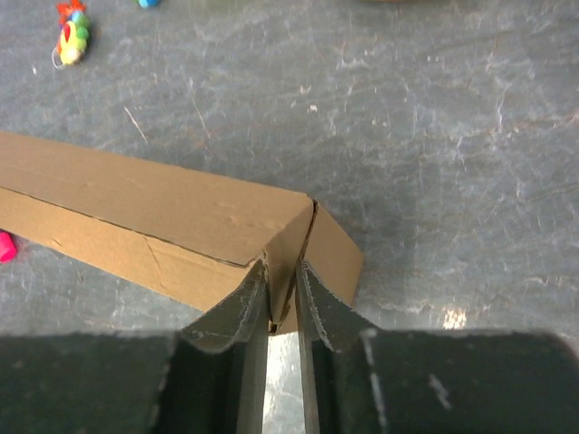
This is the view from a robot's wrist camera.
Operator: sideways move needed to align with the cardboard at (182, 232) in cm? No need to be exact. Say it as you would aloud.
Robot: Left: four centimetres.
Operator: In gripper-forward terms, how far away is the cardboard from the tips in cm? No need to be exact. Say it as you would aloud.
Robot: One centimetre.
